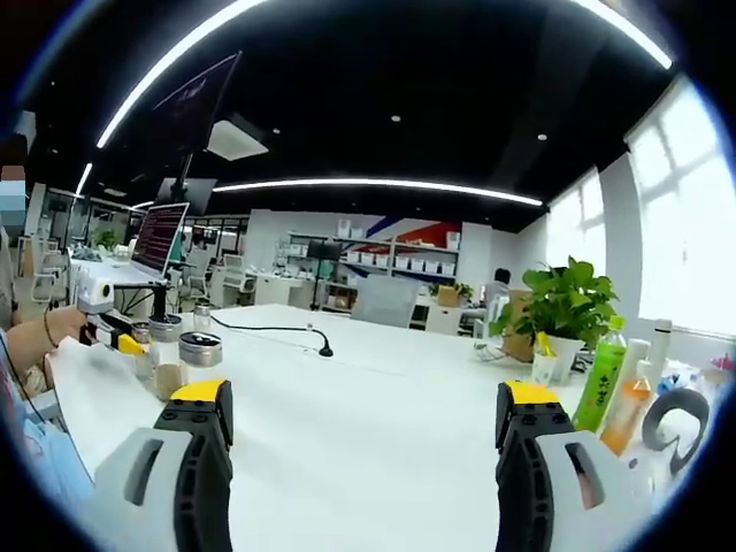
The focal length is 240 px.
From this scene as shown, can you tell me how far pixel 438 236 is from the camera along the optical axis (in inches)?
203.69

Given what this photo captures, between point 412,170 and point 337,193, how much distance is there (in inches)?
80.11

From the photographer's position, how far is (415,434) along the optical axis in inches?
11.57

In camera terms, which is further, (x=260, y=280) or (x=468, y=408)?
(x=260, y=280)

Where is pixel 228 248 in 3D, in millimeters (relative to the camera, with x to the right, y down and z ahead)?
(-3307, -628, 5133)

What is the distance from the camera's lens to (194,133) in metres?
0.460

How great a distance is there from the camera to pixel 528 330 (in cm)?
57.7

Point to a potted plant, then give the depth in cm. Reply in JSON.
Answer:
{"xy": [561, 311], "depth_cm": 47.8}

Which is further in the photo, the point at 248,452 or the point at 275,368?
the point at 275,368

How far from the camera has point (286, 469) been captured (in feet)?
0.614

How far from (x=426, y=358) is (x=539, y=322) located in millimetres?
363

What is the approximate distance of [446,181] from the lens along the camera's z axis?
3621 mm

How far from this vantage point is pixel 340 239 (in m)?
5.523

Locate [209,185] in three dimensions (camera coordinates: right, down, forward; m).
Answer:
(-1.329, -0.761, 1.651)

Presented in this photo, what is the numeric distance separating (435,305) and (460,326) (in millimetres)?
503

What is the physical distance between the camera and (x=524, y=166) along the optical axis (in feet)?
8.438

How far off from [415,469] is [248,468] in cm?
18.8
